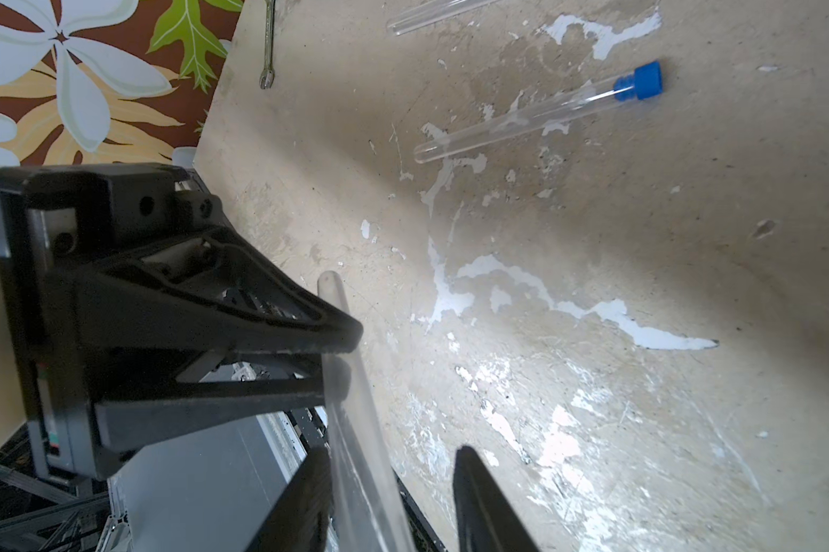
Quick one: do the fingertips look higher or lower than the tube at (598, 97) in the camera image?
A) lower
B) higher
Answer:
A
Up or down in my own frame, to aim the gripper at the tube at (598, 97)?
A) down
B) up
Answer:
B
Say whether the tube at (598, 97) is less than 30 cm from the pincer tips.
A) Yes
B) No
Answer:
A
